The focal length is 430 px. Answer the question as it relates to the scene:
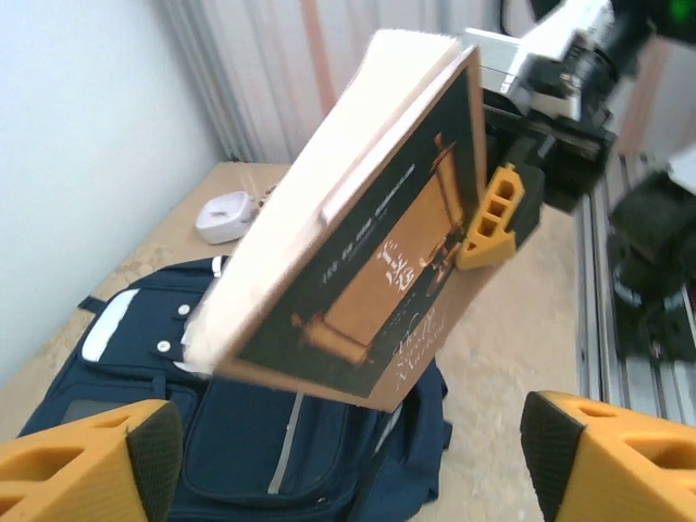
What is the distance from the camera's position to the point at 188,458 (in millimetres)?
383

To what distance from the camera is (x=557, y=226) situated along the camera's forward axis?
0.626 m

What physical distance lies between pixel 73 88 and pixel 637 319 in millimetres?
833

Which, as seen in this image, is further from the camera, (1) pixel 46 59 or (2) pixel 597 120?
(1) pixel 46 59

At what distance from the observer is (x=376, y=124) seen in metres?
0.142

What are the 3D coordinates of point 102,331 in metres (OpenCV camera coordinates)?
(-0.283, 0.082, 0.496)

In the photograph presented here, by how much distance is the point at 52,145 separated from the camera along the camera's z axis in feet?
2.053

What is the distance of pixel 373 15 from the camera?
694 millimetres

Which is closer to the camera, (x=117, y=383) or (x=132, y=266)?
(x=117, y=383)

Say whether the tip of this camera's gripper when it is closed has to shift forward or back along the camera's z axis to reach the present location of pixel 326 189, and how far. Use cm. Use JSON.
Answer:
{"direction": "forward", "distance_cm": 4.7}

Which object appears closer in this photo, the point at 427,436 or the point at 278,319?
the point at 278,319

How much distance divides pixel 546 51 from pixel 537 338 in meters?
0.359

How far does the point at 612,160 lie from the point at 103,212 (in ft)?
2.844

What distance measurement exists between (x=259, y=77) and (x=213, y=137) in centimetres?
19.0

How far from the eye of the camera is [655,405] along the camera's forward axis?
41.9 centimetres

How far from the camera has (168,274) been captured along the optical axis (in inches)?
22.91

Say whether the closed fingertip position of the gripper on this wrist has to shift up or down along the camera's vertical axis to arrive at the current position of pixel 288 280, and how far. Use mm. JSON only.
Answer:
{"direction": "up", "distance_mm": 28}

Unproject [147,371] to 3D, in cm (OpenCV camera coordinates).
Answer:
(-21.2, 11.9, 45.6)

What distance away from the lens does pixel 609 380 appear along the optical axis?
17.53 inches

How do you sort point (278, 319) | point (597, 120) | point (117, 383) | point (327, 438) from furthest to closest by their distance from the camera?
point (117, 383) > point (327, 438) > point (597, 120) > point (278, 319)

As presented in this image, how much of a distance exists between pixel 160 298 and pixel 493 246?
17.14 inches

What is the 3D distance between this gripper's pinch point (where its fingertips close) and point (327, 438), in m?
0.299

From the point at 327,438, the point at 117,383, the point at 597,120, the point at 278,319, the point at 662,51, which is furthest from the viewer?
the point at 662,51

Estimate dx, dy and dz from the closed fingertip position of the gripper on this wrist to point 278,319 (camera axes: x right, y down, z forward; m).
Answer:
(-0.024, -0.015, 0.051)

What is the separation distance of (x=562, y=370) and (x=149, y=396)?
1.458 ft

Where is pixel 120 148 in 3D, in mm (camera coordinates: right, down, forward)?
(-387, -194, 731)

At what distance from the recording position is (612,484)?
0.208ft
